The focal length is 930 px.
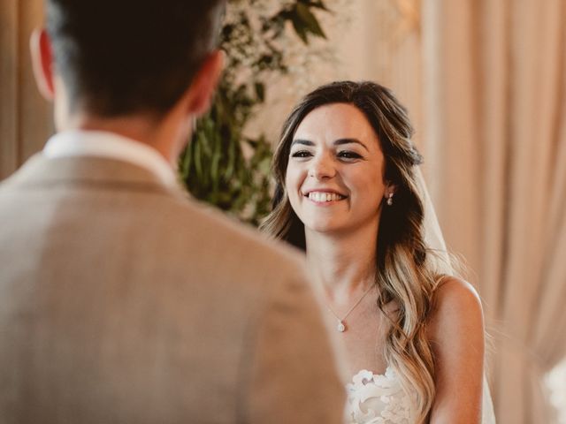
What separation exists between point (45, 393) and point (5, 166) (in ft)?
6.71

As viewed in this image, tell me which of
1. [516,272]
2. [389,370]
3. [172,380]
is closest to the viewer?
[172,380]

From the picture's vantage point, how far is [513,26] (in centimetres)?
366

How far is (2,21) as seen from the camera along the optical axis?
2.87 meters

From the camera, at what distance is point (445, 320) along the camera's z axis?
237cm

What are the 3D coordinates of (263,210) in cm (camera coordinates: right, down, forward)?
(-7, 0, 343)

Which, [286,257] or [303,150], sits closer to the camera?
[286,257]

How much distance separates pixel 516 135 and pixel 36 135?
182 centimetres

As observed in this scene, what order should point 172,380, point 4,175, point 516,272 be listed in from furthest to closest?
1. point 516,272
2. point 4,175
3. point 172,380

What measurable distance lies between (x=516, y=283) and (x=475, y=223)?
11.2 inches

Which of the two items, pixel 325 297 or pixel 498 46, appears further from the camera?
pixel 498 46

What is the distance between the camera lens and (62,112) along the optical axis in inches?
39.2

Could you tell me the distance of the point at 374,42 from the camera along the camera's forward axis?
157 inches

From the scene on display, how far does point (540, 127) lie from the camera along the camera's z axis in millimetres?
3566

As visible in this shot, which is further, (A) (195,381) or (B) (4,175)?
(B) (4,175)

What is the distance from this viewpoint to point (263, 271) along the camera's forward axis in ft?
2.99

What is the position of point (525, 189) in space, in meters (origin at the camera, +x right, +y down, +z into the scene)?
(0.93, -0.09, 3.57)

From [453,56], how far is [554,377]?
4.25ft

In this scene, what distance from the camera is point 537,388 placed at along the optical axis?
11.7ft

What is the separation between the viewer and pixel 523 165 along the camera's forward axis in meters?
3.58

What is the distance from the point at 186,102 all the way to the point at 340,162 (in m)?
1.49

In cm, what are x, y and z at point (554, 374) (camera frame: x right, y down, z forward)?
(102, 62, 352)

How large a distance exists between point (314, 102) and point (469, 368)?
0.83 m
